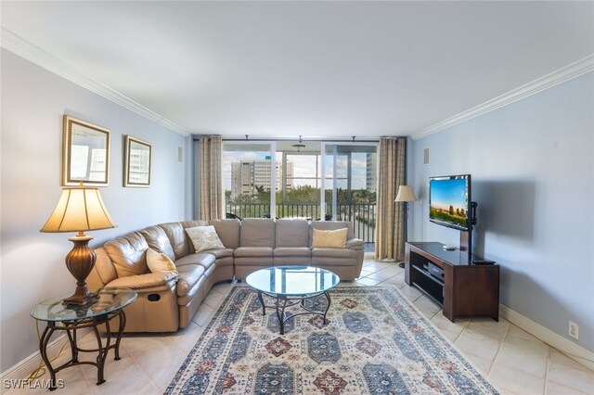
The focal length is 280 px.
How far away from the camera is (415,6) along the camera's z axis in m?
1.55

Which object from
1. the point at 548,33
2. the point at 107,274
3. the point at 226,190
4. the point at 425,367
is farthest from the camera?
the point at 226,190

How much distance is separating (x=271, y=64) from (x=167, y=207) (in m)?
3.24

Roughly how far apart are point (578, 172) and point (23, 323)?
14.7 feet

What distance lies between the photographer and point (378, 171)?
18.1 feet

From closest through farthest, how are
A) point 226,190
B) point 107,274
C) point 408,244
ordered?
1. point 107,274
2. point 408,244
3. point 226,190

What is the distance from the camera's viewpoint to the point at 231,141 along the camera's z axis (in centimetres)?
555

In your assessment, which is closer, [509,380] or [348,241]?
[509,380]

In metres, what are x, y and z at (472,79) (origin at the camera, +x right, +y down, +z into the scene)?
(1.61, -1.08, 2.58)

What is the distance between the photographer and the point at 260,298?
9.93 ft

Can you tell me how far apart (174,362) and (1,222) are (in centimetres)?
157

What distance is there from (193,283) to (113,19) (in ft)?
7.61

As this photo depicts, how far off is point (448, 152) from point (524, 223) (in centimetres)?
173

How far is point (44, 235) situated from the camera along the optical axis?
224 cm

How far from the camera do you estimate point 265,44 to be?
1.96 meters

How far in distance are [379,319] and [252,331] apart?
1.33 meters

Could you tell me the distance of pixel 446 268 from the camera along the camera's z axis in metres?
3.05

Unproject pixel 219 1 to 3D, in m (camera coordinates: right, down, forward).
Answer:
(-0.42, -1.06, 1.53)

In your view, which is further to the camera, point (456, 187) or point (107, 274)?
point (456, 187)

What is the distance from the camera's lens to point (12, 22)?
1742 mm

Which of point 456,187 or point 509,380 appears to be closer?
point 509,380

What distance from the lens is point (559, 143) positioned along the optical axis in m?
2.48

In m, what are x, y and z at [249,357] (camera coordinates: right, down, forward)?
(-0.39, 1.31, 2.30)
